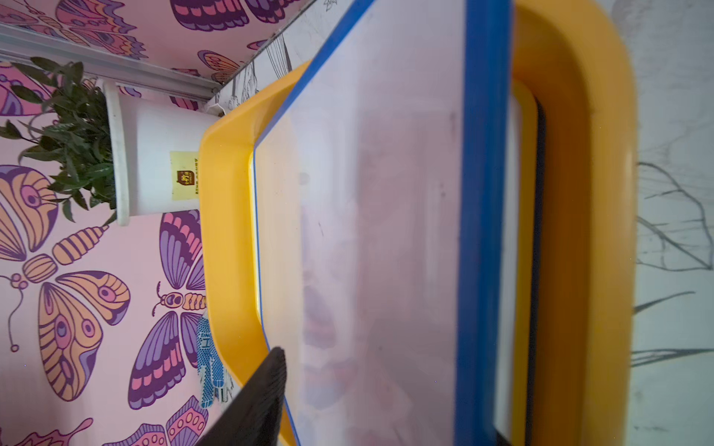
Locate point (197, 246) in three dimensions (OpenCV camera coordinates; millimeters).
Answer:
(-324, 55, 533)

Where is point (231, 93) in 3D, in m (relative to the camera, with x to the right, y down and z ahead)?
(-0.183, -0.180, 0.386)

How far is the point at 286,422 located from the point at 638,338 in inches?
9.12

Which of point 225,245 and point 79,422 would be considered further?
point 79,422

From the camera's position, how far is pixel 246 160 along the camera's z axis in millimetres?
313

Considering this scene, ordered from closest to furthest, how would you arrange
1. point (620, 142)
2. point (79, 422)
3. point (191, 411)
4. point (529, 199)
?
point (620, 142) < point (529, 199) < point (79, 422) < point (191, 411)

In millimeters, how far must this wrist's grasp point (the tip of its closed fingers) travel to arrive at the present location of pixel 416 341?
26

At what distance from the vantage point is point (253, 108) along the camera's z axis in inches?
7.60

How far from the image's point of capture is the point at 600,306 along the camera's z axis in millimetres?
64

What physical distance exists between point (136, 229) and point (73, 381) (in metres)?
0.248

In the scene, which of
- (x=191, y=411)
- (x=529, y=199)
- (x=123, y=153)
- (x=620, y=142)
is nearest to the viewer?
(x=620, y=142)

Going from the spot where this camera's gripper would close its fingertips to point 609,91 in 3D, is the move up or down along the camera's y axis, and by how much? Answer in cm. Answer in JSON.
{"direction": "up", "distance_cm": 7.9}

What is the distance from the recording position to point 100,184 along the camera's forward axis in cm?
28.0

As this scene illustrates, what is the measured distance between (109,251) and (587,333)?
61.4cm

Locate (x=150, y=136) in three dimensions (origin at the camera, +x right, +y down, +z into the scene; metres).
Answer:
(-0.232, -0.089, 0.291)

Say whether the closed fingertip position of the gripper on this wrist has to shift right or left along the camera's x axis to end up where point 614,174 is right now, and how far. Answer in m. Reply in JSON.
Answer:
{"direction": "right", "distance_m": 0.063}

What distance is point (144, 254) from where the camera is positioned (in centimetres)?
47.3

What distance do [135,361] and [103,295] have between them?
5.25 inches

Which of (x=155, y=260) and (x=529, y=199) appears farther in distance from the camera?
(x=155, y=260)

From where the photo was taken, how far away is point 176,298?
0.511m

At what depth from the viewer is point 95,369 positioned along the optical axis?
1.421ft

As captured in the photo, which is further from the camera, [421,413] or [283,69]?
[283,69]

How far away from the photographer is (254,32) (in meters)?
0.368

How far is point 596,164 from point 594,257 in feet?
0.071

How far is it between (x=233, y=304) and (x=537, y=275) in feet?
1.083

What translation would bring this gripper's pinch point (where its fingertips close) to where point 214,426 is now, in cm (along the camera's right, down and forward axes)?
(-3.4, -0.3, -3.4)

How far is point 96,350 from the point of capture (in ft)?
1.421
